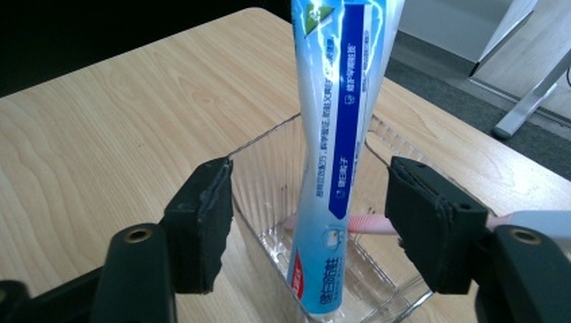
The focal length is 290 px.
Query: Checking: how far is the spot at pixel (388, 302) from the spot at pixel (292, 248) (metres)?
Result: About 0.091 m apart.
Query: The spot at pixel (51, 41) and the spot at pixel (388, 302): which one is nearer to the camera?
Result: It's the spot at pixel (388, 302).
Query: how far is the spot at pixel (420, 89) from the spot at pixel (51, 41) in real life
I need it in metres.
Result: Somewhere around 1.301 m.
Query: Please tell me the depth of the spot at pixel (103, 129) as seen from the camera. I need it in metres.
Result: I'd estimate 0.318 m.
Query: What's the depth of the spot at pixel (420, 89) in this frame (metres)?
Result: Approximately 1.307 m.
Query: How far back from the lens is the spot at pixel (520, 233) (metres)?
Result: Around 0.065 m.
